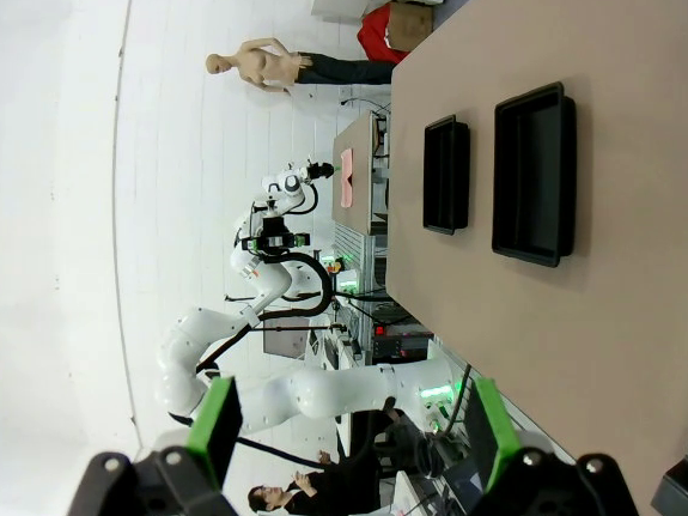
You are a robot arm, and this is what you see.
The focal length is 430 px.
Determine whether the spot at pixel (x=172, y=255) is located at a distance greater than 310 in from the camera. nope
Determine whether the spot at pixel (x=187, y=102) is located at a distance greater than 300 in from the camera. nope
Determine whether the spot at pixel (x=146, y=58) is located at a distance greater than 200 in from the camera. nope
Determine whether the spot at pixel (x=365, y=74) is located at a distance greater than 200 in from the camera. nope
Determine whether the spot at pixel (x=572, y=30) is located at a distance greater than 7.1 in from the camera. yep
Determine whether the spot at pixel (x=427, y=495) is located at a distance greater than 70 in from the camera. nope
